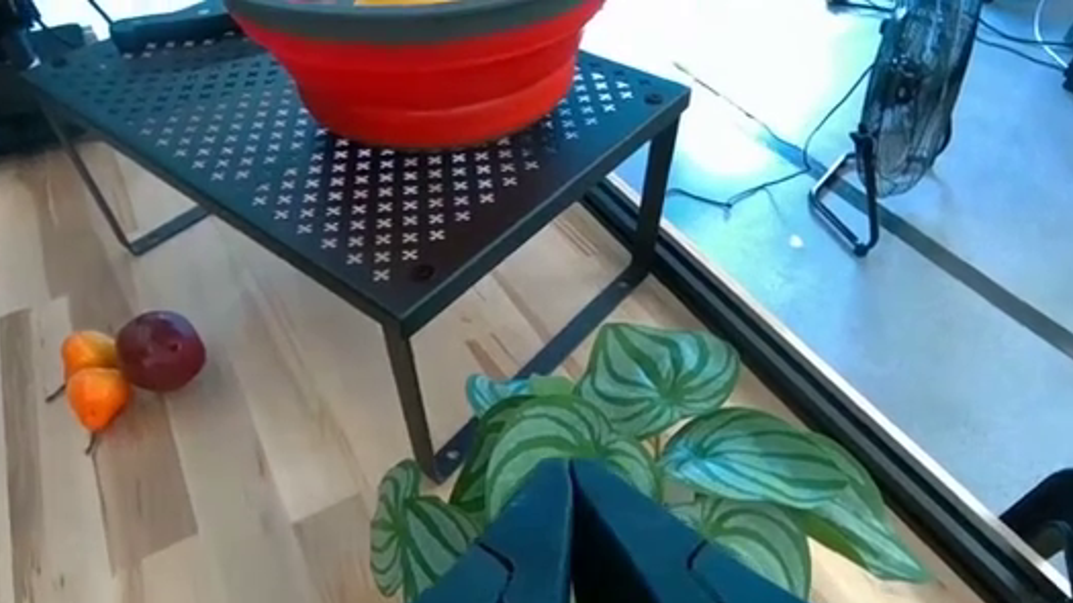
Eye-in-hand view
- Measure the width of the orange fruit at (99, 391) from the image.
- 1.4 inches
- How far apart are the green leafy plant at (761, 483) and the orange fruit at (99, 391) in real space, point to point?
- 14.2 inches
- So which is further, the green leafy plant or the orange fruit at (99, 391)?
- The orange fruit
